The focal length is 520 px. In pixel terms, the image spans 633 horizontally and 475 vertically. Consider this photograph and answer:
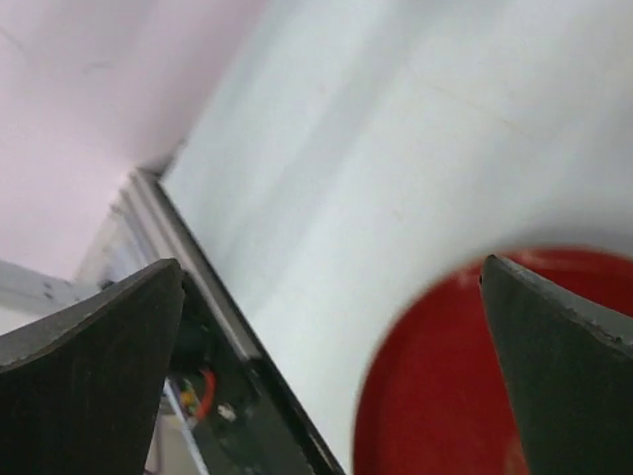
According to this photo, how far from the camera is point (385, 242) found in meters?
0.46

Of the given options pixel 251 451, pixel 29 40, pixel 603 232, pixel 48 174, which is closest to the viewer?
pixel 603 232

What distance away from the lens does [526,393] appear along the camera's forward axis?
0.12m

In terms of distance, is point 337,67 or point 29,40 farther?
point 29,40

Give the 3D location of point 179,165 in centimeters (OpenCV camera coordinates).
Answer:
(-18.6, -10.0, 70.2)

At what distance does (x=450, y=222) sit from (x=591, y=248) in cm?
11.4

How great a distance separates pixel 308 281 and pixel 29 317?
23.5cm

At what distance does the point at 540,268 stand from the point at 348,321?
179 mm

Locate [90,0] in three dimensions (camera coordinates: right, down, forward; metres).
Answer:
(-0.263, -0.276, 0.590)

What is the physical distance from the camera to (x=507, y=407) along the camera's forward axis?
0.36 m

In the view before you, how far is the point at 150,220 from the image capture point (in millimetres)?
719

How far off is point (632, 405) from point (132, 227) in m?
0.75

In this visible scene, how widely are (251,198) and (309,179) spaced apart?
0.09 meters

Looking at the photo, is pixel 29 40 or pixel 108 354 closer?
pixel 108 354

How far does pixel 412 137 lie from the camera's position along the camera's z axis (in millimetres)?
456

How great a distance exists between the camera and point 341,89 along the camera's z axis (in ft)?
1.72

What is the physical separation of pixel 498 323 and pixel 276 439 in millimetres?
405

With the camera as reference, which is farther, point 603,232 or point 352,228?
point 352,228

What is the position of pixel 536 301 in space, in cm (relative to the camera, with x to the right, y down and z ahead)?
(4.6, 1.3, 10.9)

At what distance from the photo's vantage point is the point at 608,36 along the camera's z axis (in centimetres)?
35.6

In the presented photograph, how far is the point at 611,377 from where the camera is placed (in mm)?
80

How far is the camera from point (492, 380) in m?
0.37

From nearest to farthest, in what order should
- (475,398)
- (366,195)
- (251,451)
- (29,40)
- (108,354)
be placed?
(108,354) → (475,398) → (366,195) → (251,451) → (29,40)
